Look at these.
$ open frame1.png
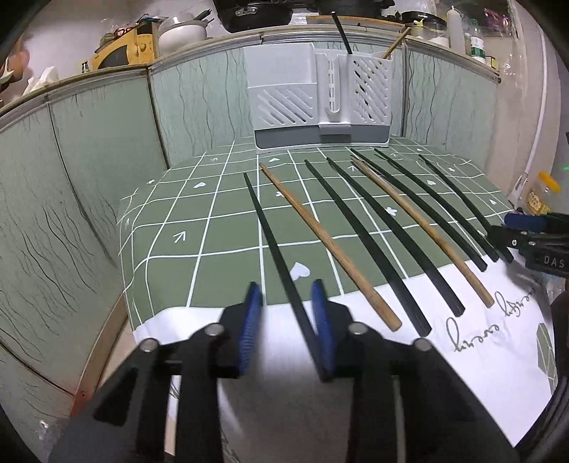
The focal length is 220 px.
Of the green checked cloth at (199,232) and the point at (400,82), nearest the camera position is the green checked cloth at (199,232).
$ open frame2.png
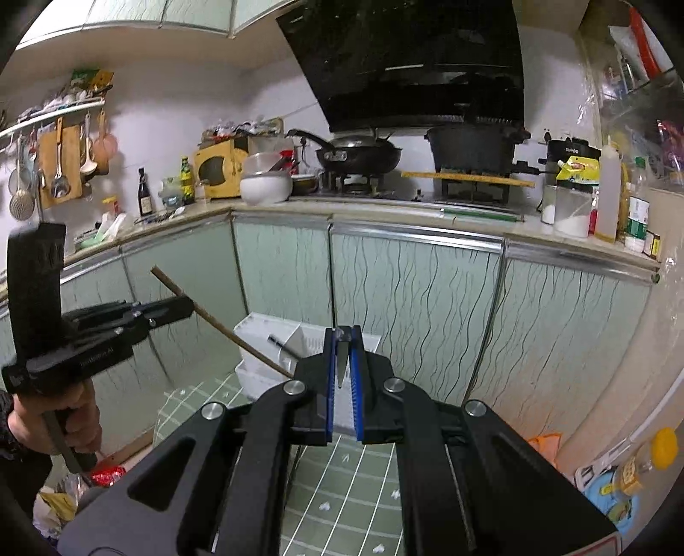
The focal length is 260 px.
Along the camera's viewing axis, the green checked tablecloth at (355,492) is 301 millimetres out.
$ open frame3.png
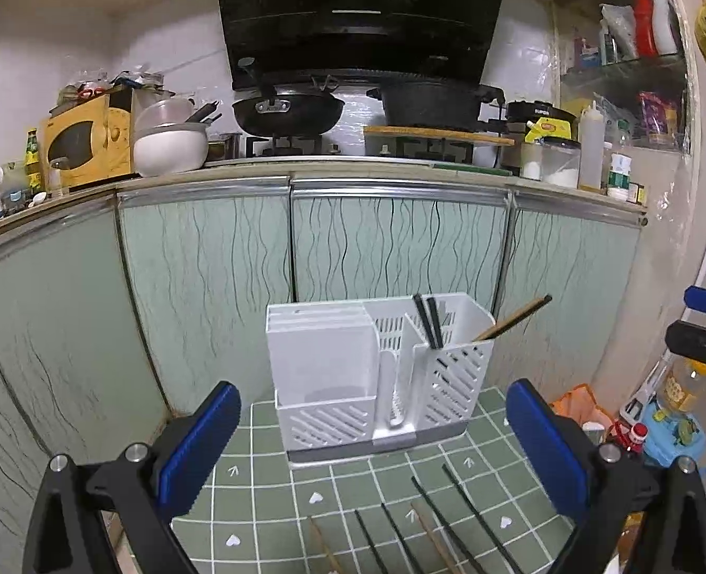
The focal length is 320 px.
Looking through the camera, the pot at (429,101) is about 734 millimetres away.
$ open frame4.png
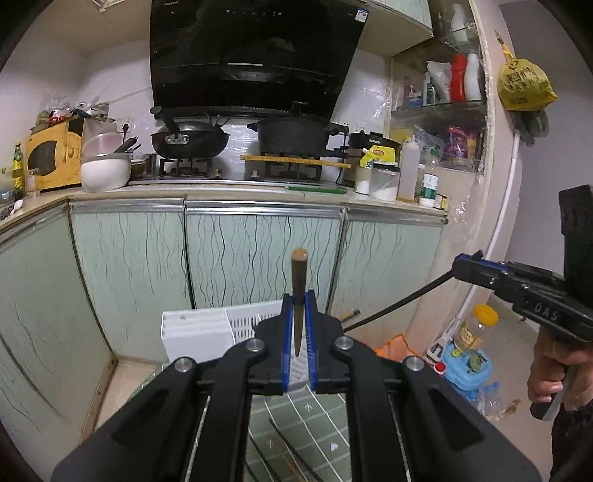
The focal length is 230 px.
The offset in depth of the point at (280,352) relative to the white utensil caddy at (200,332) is -205 millimetres.
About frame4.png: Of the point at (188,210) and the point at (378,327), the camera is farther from the point at (378,327).
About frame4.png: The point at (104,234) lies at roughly 520 millimetres from the camera.
